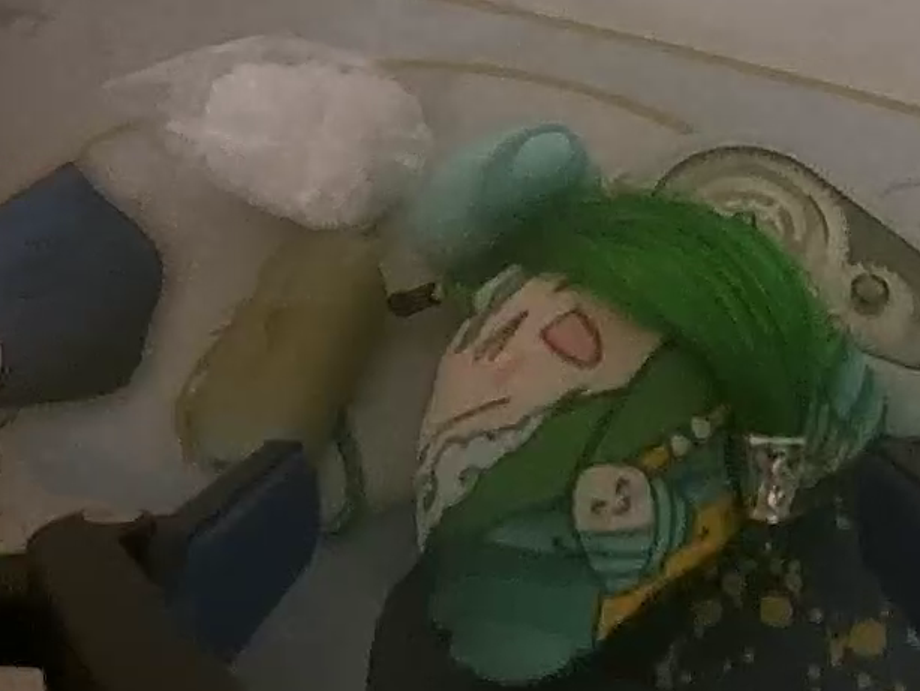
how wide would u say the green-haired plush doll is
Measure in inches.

2.7in

